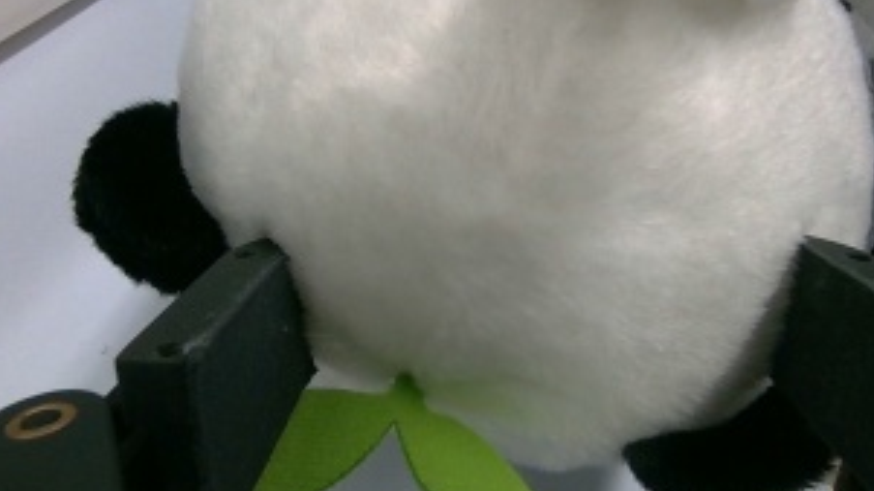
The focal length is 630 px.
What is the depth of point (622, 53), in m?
0.08
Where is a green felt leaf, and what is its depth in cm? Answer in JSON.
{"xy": [474, 486], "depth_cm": 8.5}
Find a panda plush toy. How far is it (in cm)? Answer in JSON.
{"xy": [521, 106], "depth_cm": 7.8}
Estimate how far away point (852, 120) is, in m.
0.10
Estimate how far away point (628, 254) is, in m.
0.08
